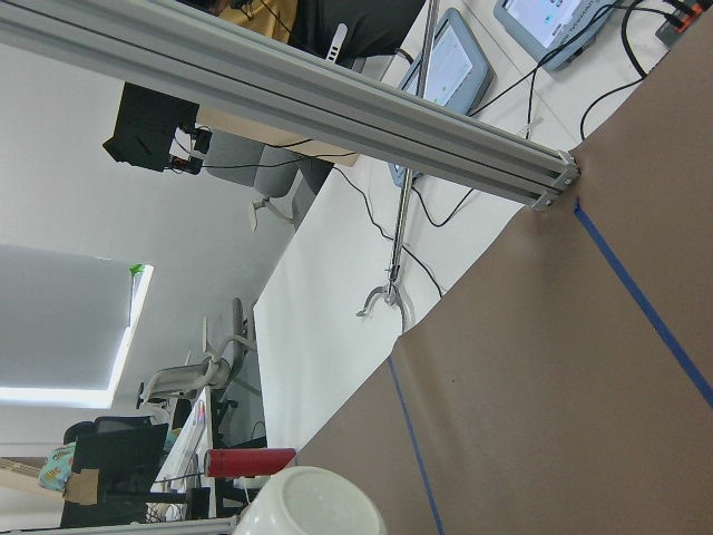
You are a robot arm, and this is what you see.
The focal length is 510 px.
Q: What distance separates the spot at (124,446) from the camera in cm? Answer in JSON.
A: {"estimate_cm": 193.5}
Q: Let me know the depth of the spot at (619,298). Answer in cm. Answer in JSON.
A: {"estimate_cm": 51.4}
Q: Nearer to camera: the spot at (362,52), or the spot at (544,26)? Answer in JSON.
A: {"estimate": "spot at (544,26)"}
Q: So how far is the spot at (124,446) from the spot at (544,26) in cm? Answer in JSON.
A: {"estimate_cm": 194.3}
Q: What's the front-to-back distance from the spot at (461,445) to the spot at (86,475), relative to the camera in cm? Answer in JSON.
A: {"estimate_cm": 122.6}
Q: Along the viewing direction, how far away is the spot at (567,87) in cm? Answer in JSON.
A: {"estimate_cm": 74.7}
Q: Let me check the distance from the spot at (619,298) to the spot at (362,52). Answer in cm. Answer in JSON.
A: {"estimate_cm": 112.4}
